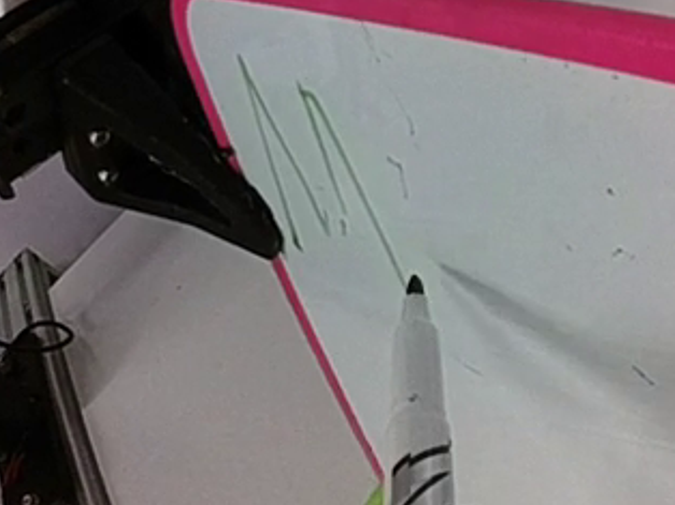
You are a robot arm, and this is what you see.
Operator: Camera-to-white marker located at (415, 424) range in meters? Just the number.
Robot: 0.104
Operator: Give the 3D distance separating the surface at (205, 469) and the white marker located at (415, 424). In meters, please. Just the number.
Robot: 0.388
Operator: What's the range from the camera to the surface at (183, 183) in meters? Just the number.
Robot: 0.226
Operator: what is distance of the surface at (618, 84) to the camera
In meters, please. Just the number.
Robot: 0.079
